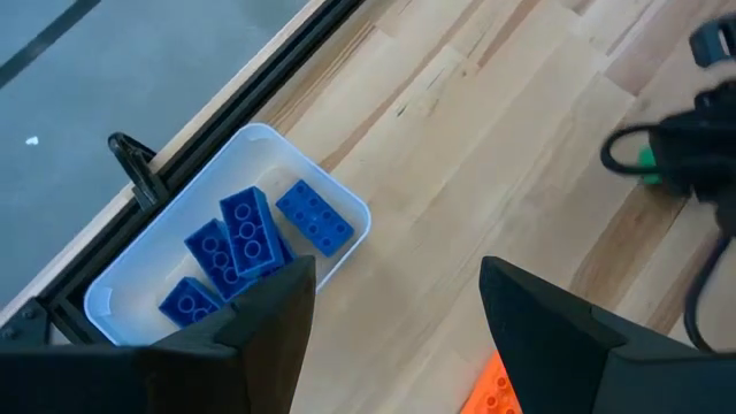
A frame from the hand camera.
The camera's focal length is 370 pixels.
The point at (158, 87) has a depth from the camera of 133.6 cm.
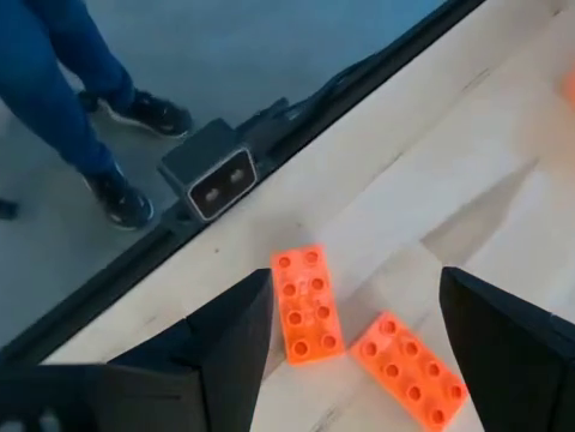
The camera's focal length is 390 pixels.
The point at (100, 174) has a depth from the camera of 99.5 cm.
